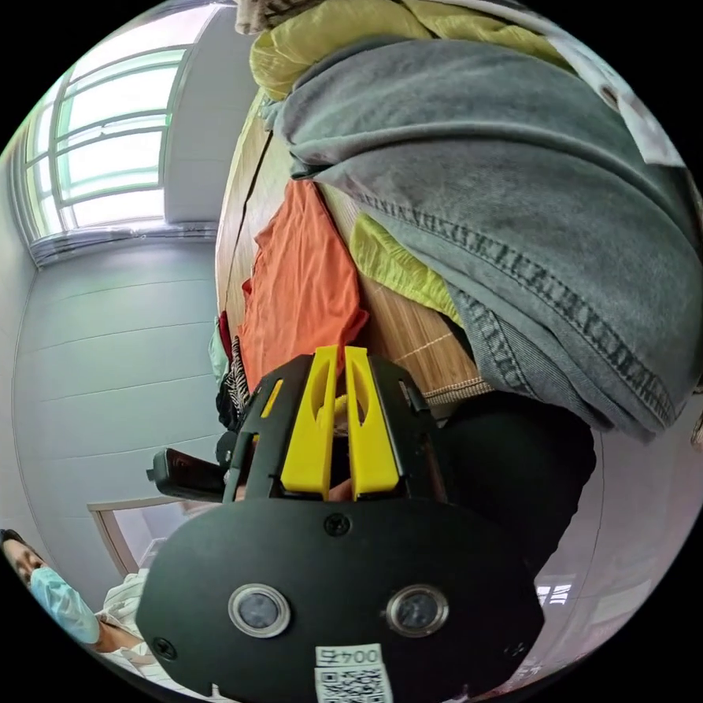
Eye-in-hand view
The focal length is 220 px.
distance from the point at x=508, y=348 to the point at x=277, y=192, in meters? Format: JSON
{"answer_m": 0.505}

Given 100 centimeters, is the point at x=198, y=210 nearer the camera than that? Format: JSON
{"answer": false}

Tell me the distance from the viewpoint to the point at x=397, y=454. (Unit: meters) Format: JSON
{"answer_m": 0.066}

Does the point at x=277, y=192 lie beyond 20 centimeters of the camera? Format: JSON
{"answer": true}

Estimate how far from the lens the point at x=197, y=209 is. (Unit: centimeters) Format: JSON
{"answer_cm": 162.3}

